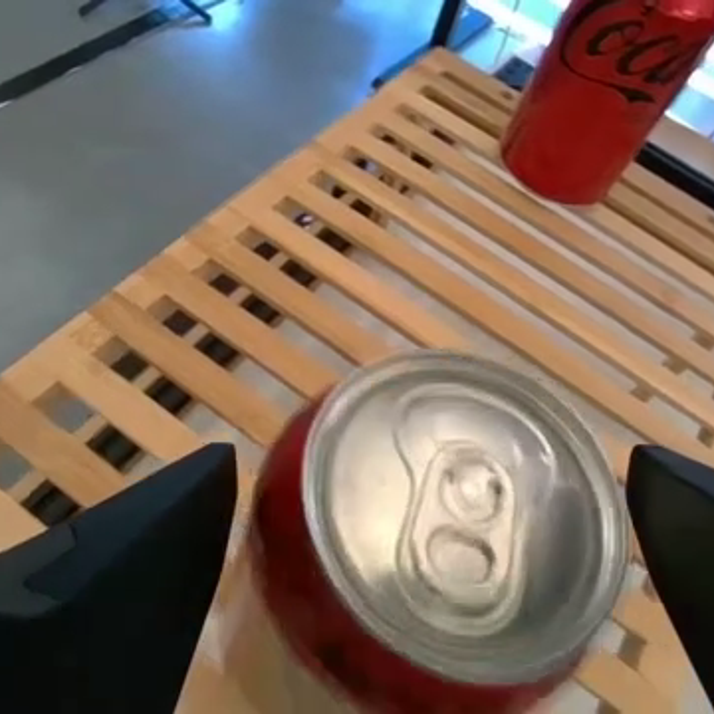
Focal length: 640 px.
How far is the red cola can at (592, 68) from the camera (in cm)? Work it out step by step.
Actual span ≈ 5.8 cm
Edges: (552, 41), (658, 114)
Span in pixels = sqrt((658 - 552)^2 + (114 - 41)^2) = 129 px
Distance from the camera = focal length * actual span / span in pixels = 640 * 5.8 / 129 = 28.8 cm
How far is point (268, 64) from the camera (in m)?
2.09
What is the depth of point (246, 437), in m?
0.24
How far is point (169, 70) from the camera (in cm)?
195.1
